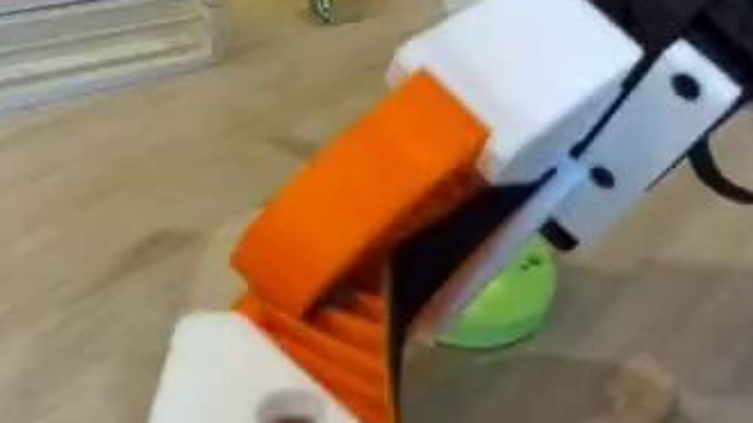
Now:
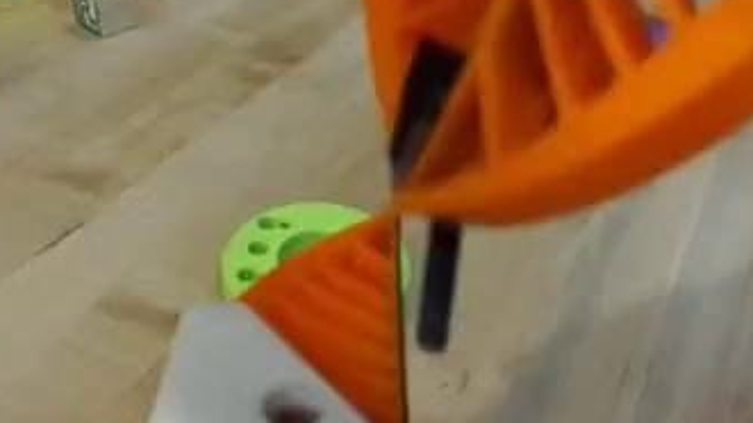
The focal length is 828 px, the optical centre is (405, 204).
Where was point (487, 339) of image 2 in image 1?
[658, 363]
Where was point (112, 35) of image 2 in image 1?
[339, 23]
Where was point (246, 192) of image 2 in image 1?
hidden
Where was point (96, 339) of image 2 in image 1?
hidden
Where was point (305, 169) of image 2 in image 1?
hidden
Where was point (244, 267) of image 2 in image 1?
hidden
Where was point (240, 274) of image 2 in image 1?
hidden
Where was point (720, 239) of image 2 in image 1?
out of view
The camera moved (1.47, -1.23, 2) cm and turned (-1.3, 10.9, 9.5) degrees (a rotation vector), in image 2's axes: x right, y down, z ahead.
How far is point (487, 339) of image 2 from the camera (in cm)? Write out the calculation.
Same point in image 1: (658, 363)
Lens distortion: small
Without the rotation = (658, 363) rotated by (1.3, -10.9, -9.5) degrees = (513, 308)
Shift in y = 308 - 339 = -31 px
Pixels from centre = 308 - 204 = 104 px
Depth = (focal length · move down - pixels from centre · move ahead) / shift = (828 · (-1.23) - 104 · 2) / (-31) = (-1018.44 - 208) / (-31) = -1226.44 / (-31) = 39.6 cm
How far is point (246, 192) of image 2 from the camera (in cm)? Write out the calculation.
Same point in image 1: hidden, so can't triangulate
Depth by eye ≈ 45.5 cm
